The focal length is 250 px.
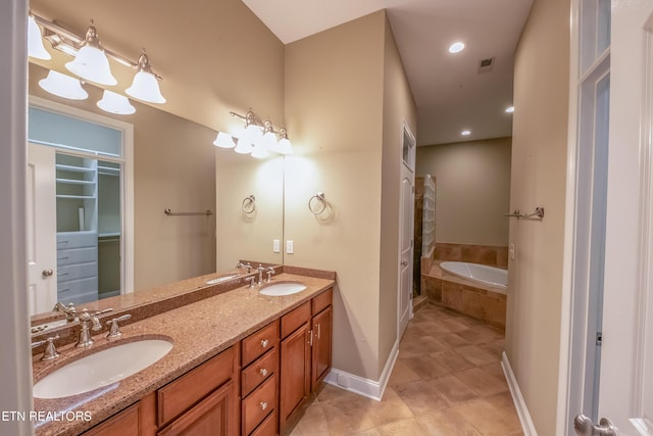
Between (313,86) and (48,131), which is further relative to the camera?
(313,86)

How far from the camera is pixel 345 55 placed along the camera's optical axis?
2.00m

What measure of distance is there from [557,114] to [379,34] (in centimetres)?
129

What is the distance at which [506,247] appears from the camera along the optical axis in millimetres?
4598

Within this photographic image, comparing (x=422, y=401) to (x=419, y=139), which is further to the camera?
(x=419, y=139)

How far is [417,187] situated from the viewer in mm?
4215

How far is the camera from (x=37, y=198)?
0.95 m

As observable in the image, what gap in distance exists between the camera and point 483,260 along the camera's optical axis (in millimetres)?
4805

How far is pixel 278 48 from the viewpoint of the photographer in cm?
219

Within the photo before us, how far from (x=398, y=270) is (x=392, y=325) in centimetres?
53

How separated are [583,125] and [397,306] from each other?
2036 millimetres

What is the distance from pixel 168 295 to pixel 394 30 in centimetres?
254

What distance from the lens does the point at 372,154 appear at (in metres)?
1.90

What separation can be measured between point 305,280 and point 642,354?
1.82 metres

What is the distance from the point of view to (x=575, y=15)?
110cm

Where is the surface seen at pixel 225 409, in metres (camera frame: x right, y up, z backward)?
(-0.45, -0.86, -1.12)

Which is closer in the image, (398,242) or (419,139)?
(398,242)

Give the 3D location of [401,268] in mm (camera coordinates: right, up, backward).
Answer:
(801, -534, -2676)

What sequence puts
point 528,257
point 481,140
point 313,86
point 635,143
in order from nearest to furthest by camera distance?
point 635,143 < point 528,257 < point 313,86 < point 481,140

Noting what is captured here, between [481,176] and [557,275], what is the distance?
420 cm

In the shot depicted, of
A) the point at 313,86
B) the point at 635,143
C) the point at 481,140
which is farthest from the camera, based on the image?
the point at 481,140

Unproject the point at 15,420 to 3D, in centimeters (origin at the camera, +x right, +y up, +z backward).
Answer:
(-45, -29, -36)

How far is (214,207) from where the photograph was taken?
1.82 m
